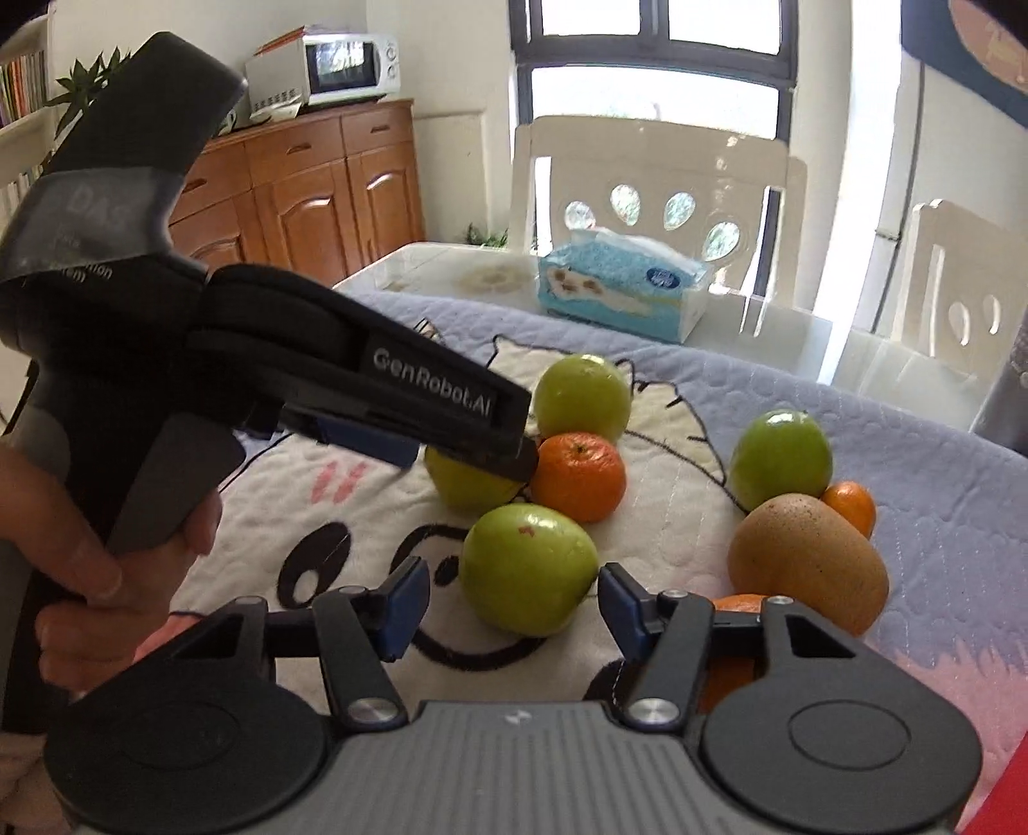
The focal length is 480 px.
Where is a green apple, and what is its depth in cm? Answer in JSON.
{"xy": [530, 563], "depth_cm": 14.4}
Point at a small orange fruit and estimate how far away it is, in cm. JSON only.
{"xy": [851, 500], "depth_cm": 16.7}
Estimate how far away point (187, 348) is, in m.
0.079
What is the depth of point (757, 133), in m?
1.235
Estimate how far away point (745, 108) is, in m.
1.189
